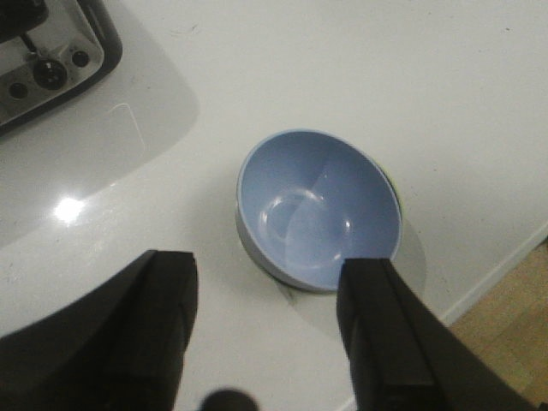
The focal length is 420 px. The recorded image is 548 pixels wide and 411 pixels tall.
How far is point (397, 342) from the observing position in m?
0.082

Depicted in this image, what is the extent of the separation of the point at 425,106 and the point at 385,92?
4.4 cm

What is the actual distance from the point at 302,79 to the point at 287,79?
17 mm

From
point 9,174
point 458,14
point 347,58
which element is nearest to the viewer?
point 9,174

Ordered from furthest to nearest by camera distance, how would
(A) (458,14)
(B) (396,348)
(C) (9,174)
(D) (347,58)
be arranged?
(A) (458,14) > (D) (347,58) > (C) (9,174) > (B) (396,348)

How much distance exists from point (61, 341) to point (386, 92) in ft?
1.409

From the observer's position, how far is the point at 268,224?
14.05 inches

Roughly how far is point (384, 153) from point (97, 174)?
0.915 feet

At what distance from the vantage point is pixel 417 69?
466mm

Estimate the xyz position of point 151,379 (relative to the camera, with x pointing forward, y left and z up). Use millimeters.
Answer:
(76, 22, -35)

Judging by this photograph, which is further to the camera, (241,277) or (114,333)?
(241,277)

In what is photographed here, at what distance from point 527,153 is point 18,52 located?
0.481 m

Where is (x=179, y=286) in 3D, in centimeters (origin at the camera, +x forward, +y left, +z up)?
(10.0, 2.3, -2.4)

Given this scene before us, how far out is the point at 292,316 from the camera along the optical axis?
0.355 m

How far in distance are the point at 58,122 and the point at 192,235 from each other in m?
0.177

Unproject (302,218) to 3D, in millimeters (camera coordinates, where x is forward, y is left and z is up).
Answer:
(369, -25, -28)

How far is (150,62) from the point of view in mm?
450

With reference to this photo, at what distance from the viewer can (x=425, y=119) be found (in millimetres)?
441

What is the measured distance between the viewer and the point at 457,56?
0.476 m

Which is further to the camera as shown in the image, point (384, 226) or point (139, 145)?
point (139, 145)

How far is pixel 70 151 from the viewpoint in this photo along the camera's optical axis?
403mm

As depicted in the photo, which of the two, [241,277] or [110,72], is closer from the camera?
[241,277]

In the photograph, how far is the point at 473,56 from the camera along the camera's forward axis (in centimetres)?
47.8
